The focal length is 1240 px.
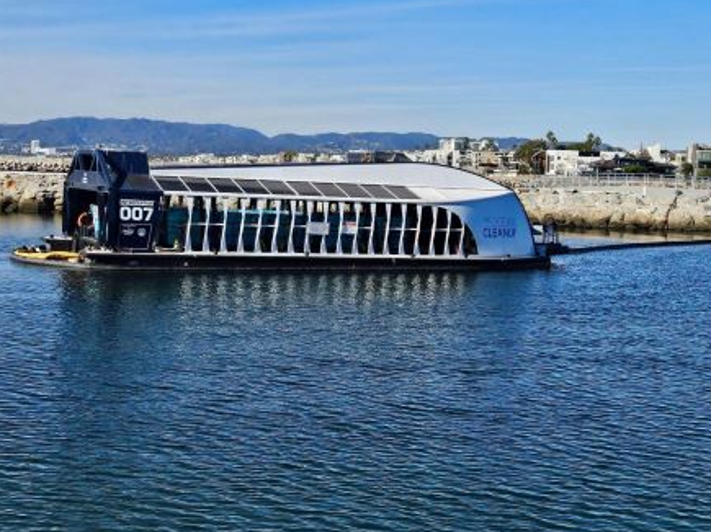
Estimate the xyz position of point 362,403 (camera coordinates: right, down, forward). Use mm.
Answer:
(179, 3798, 34116)

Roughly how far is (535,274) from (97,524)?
4821 centimetres

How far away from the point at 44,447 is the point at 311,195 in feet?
128

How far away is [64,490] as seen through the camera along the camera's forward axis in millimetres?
25523

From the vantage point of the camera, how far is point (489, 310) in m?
53.7

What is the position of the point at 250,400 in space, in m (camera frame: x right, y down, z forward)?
(-2.86, 3.68, 33.88)

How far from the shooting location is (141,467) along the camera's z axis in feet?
89.8

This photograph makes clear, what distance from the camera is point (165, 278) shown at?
59801 mm

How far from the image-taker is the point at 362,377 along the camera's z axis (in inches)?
1482

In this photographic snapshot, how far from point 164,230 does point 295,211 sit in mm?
7103

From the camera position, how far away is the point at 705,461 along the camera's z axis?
29605 millimetres

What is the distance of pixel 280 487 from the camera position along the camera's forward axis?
26262 millimetres

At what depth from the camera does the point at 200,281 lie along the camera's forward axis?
59246 millimetres

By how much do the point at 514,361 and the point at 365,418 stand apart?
33.7 feet

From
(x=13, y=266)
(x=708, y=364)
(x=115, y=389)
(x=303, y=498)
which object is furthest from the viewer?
(x=13, y=266)

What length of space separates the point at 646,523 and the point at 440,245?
4553 cm

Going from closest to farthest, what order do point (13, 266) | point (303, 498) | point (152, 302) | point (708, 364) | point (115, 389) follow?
point (303, 498)
point (115, 389)
point (708, 364)
point (152, 302)
point (13, 266)

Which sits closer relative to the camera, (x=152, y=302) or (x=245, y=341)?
(x=245, y=341)

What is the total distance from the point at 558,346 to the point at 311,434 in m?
16.8

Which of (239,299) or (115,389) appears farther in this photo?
(239,299)

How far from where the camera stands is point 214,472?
27068mm

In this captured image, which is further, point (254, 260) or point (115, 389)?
point (254, 260)

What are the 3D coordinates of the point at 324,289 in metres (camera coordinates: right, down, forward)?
(-1.47, 1.12, 58.74)
